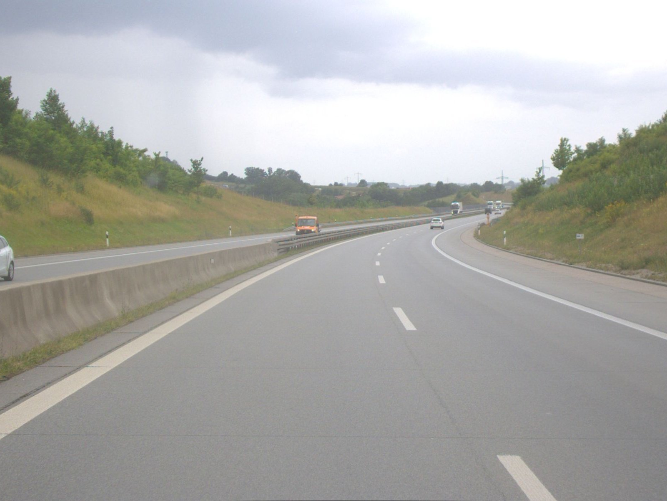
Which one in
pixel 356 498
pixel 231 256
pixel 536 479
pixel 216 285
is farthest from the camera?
pixel 231 256

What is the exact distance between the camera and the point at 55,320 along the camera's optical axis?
18.1 m

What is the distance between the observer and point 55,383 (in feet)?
45.0

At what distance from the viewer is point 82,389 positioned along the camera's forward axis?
13.3 meters

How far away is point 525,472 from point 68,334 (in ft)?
34.2

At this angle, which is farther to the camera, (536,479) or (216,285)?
(216,285)

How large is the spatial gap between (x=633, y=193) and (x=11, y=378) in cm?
6823

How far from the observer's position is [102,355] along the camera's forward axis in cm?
1664

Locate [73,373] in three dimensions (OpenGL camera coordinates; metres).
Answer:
(-2.68, -1.25, -14.76)

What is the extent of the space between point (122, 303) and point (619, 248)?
39214mm

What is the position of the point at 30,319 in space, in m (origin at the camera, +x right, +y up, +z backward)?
(-3.56, -0.80, -16.82)

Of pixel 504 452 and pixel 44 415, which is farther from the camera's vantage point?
pixel 44 415

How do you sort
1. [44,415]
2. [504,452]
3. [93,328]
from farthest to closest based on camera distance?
[93,328] > [44,415] > [504,452]

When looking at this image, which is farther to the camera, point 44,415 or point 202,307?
point 202,307

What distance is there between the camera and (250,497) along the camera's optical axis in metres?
8.14

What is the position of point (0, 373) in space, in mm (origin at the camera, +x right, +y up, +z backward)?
(-3228, -1176, -13852)

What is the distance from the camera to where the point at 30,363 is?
1517 centimetres

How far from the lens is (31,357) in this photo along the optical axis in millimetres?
15455

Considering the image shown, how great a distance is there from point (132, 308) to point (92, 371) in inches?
341

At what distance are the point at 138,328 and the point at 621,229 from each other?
50.9 m

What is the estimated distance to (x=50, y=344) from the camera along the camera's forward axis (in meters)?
16.9

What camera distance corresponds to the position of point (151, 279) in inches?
1055

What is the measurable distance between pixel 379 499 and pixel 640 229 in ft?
190
